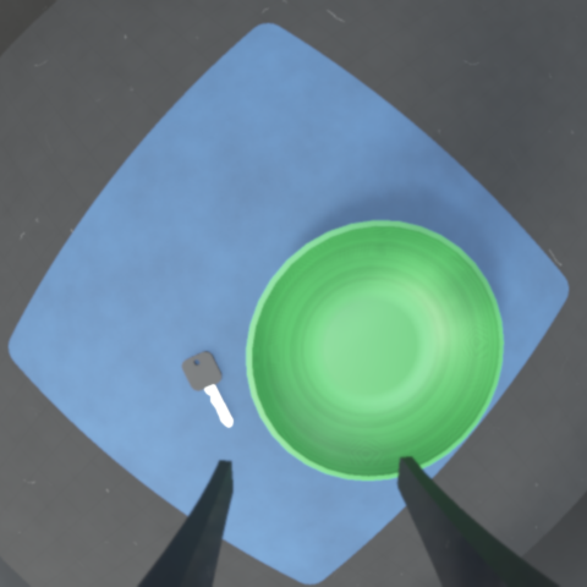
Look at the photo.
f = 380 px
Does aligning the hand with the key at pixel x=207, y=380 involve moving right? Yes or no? no
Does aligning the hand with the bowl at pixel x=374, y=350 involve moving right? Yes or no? yes
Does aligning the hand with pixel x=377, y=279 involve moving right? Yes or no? yes
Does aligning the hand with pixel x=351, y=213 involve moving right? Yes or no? yes
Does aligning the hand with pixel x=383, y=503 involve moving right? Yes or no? yes
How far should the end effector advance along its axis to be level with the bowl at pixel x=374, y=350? Looks like 10.3 cm.
